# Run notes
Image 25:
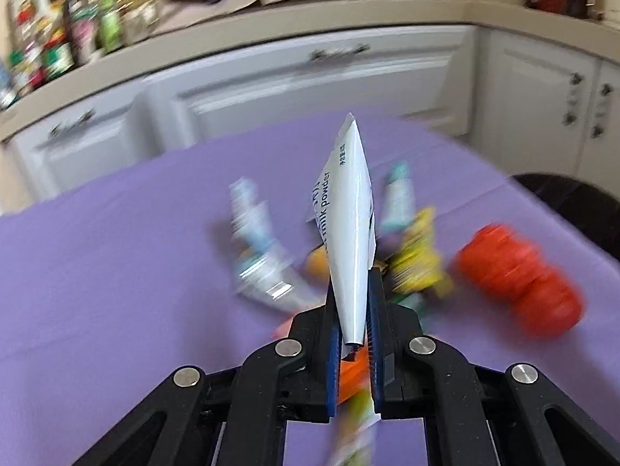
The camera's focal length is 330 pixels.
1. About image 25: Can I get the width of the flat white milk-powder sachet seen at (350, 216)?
1.9 centimetres
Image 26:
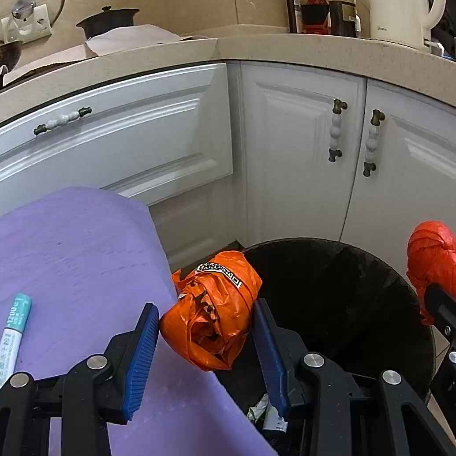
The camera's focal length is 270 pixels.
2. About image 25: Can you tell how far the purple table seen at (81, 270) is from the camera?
24.8 centimetres
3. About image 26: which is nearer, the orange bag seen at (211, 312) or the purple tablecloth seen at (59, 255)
The orange bag
